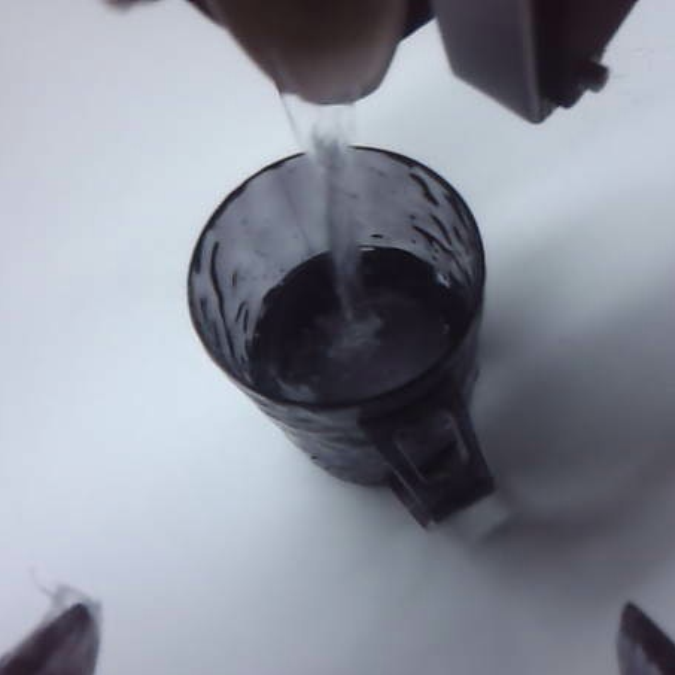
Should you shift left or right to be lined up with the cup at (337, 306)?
left
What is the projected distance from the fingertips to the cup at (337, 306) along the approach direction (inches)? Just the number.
6.2
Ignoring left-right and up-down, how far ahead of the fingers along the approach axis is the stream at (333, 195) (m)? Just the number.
0.132
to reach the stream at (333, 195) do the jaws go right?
no
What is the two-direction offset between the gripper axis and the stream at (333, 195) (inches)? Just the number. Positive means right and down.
-0.7, -1.0
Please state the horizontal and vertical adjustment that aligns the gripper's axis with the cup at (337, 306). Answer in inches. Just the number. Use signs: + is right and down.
-0.8, 0.9
